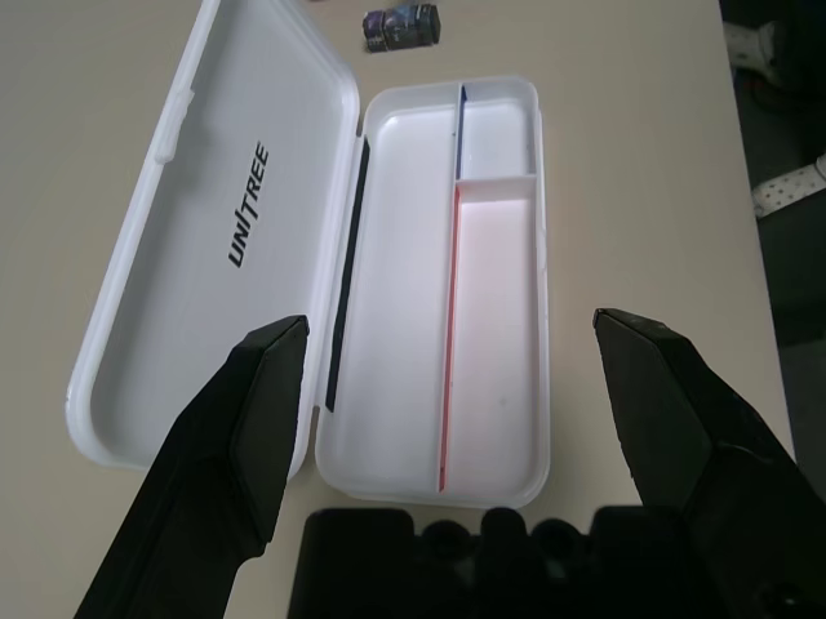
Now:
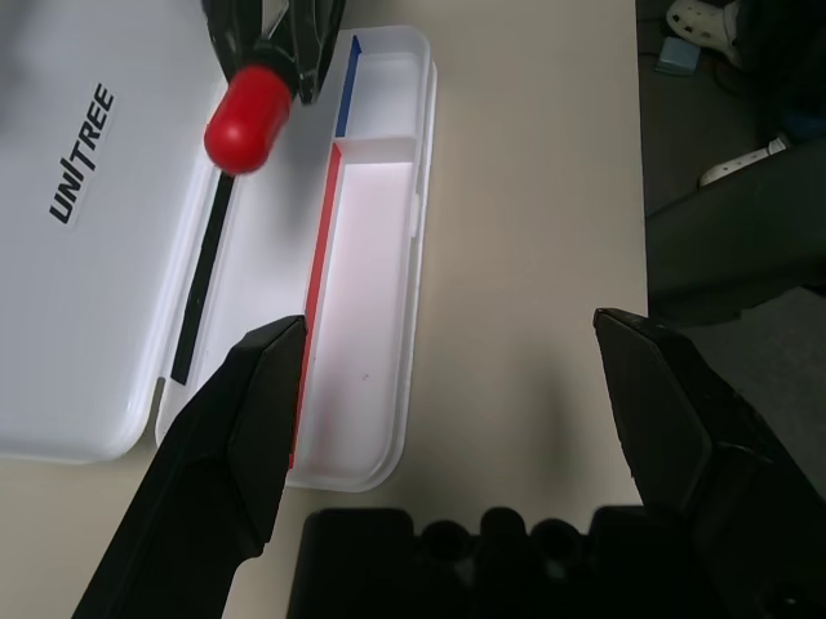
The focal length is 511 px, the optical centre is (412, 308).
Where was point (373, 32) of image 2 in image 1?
[479, 82]
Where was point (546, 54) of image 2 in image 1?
[645, 96]
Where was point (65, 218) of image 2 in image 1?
[238, 262]
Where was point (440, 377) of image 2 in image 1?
[575, 401]
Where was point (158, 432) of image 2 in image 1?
[317, 459]
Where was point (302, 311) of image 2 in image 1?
[438, 342]
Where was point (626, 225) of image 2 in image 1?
[742, 254]
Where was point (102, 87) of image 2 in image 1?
[260, 144]
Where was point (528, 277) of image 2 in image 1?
[651, 306]
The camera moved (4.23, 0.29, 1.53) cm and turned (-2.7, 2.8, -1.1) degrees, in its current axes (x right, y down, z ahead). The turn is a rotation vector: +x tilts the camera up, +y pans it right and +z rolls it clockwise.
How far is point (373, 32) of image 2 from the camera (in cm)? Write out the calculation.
Same point in image 1: (479, 82)
Lens distortion: small
Without the rotation = (479, 82) rotated by (2.7, -2.8, 1.1) degrees = (460, 55)
Parallax in x = 460 - 373 = 87 px
Pixels from centre = 460 - 412 = 48 px
Depth = (focal length · move right - pixels from centre · move ahead) / parallax = (511 · 4.23 - 48 · 1.53) / 87 = (2161.53 - 73.44) / 87 = 2088.09 / 87 = 24.0 cm
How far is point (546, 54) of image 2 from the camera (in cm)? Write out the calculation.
Same point in image 1: (645, 96)
Lens distortion: small
Without the rotation = (645, 96) rotated by (2.7, -2.8, 1.1) degrees = (624, 76)
Parallax in x = 624 - 546 = 78 px
Pixels from centre = 624 - 412 = 212 px
Depth = (focal length · move right - pixels from centre · move ahead) / parallax = (511 · 4.23 - 212 · 1.53) / 78 = (2161.53 - 324.36) / 78 = 1837.17 / 78 = 23.6 cm
